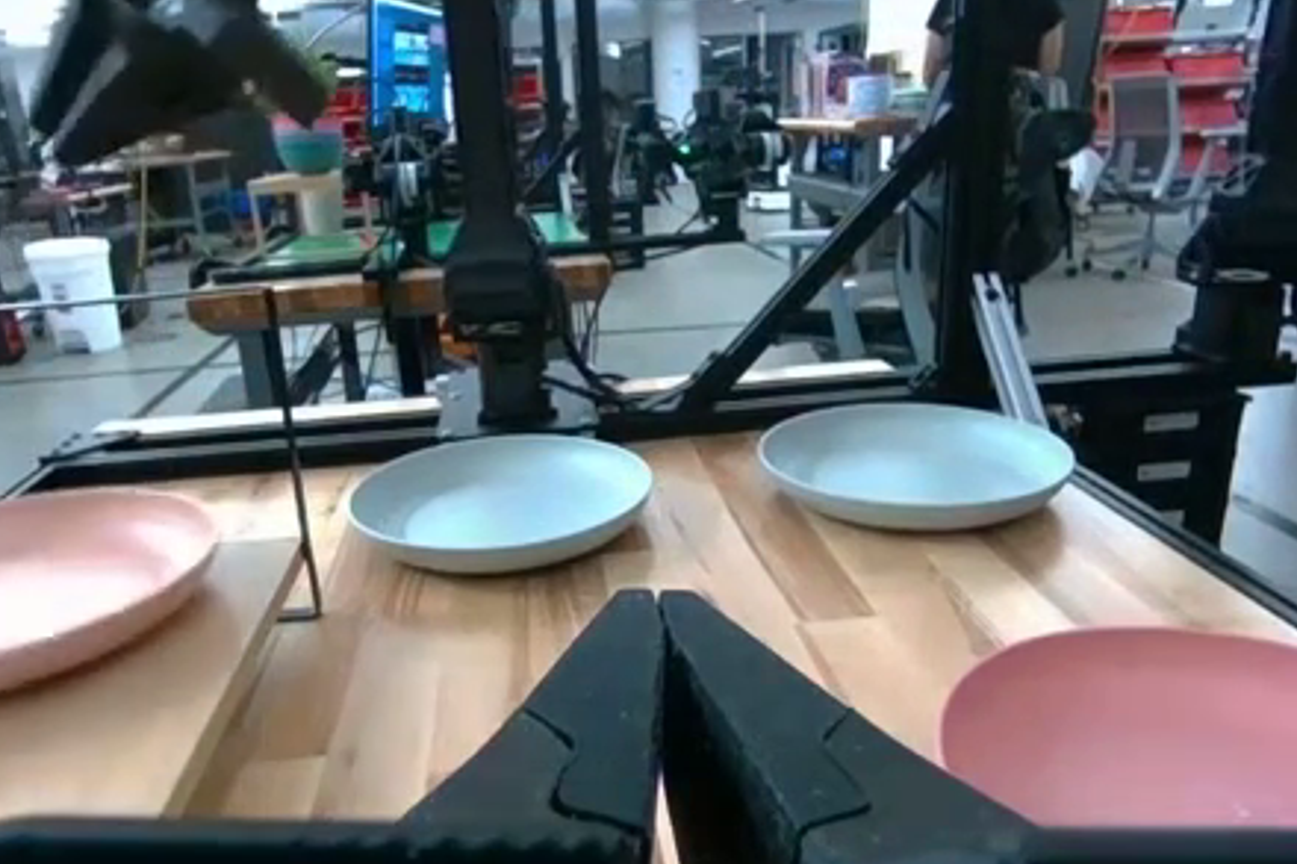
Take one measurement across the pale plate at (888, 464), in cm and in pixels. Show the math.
Real size ≈ 18.6 cm
Edges: (764, 467), (1074, 467)
Size in the image = 1074 − 764 = 310 px
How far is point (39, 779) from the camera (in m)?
0.34
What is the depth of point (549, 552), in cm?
53.6
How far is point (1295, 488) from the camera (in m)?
2.58
